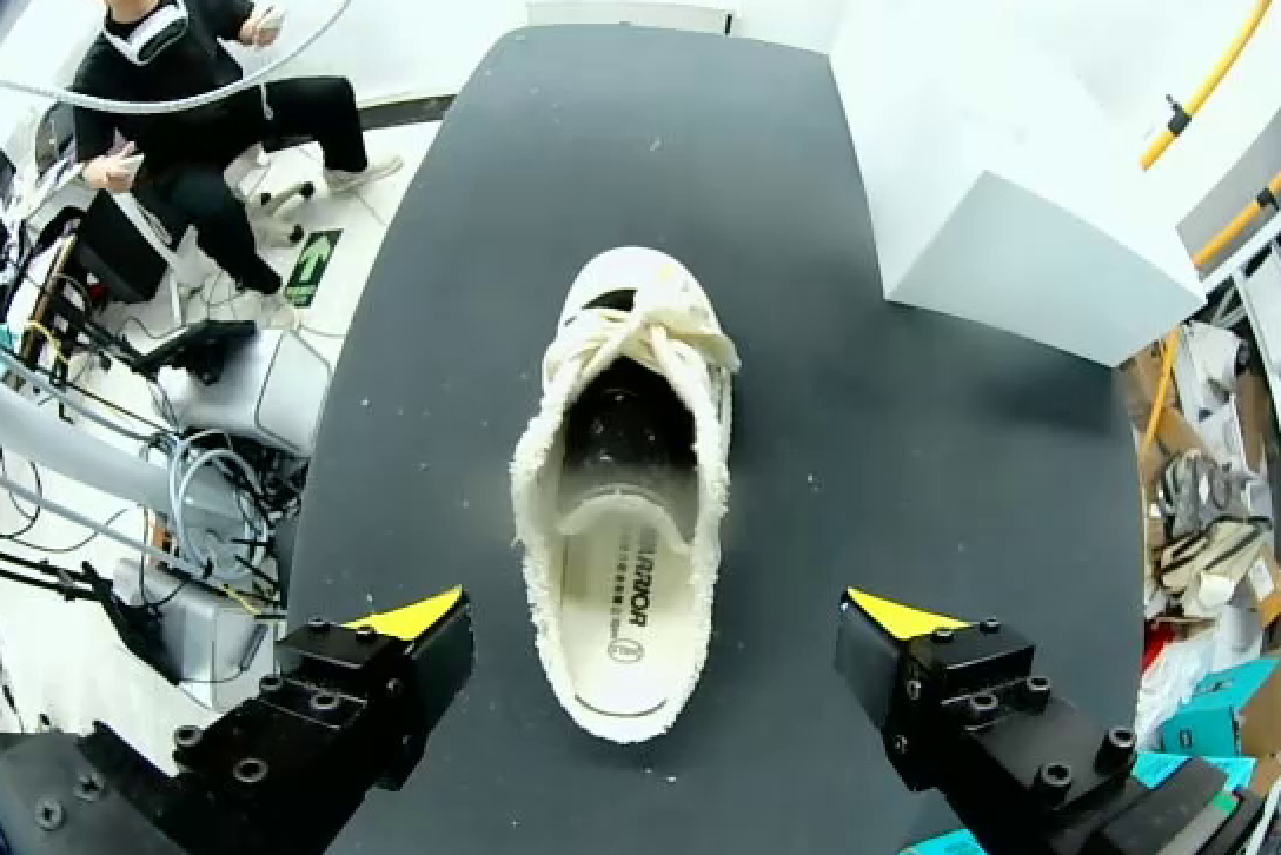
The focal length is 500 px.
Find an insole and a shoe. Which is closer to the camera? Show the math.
Insole: pixel (627, 615), depth ≈ 22.9 cm
Shoe: pixel (618, 467), depth ≈ 19.7 cm
Depths: 19.7 < 22.9
Closer: shoe
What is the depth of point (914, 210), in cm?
28.6
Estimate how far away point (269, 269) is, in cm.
102.6
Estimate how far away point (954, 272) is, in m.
0.29
